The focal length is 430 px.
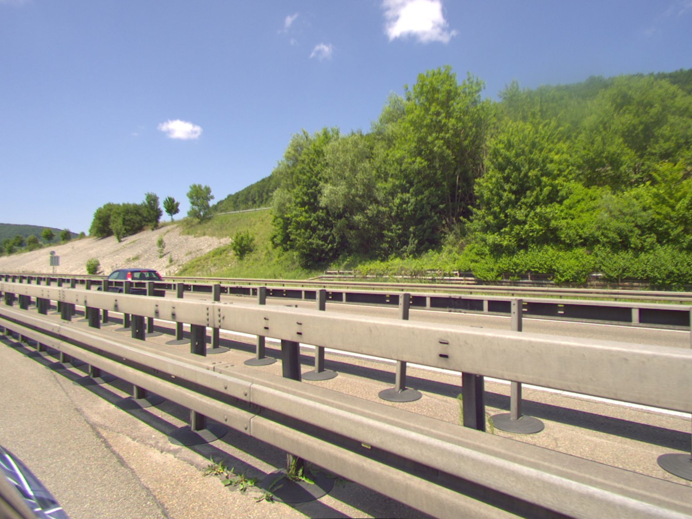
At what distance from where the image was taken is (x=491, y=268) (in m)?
22.7

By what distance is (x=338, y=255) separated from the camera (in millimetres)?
34502

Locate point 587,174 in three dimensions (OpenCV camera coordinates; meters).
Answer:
(15.71, -5.36, 27.46)

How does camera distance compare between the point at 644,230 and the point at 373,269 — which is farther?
the point at 373,269

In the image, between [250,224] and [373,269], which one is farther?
[250,224]

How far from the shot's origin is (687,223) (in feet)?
57.8

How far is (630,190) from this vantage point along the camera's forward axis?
2306cm

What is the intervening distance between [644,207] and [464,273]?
8.97 metres

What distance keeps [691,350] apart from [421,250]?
20675 millimetres

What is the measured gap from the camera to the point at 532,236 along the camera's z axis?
21.7 m

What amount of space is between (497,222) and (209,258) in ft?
118

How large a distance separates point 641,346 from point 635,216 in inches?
543

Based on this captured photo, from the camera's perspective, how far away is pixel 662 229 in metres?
18.0

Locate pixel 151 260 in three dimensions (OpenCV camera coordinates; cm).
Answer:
(-2678, 7, 6030)

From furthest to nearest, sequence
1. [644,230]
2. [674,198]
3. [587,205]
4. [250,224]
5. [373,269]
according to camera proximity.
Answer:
[250,224] > [373,269] > [587,205] > [644,230] > [674,198]

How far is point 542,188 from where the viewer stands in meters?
22.2

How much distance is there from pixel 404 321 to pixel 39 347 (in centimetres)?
817

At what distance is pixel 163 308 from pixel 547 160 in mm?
19985

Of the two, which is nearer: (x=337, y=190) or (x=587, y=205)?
(x=587, y=205)

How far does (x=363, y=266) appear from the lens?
29439 mm

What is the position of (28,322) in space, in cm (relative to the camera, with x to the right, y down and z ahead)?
(-448, 87, 625)

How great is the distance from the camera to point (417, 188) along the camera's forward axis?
27.2m

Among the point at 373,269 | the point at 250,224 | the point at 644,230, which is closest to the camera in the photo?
the point at 644,230
